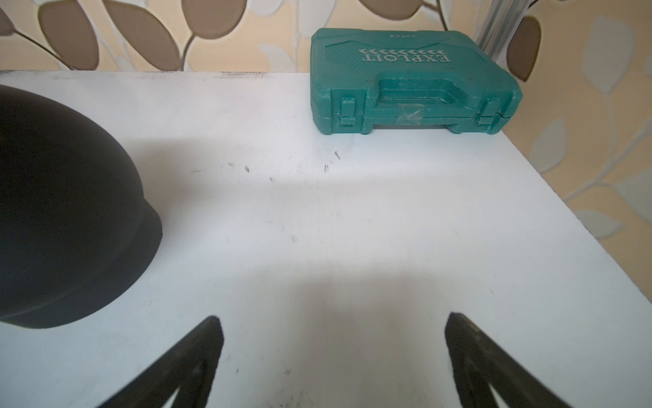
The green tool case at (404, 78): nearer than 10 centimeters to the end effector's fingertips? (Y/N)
N.

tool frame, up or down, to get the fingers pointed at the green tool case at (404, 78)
Up.

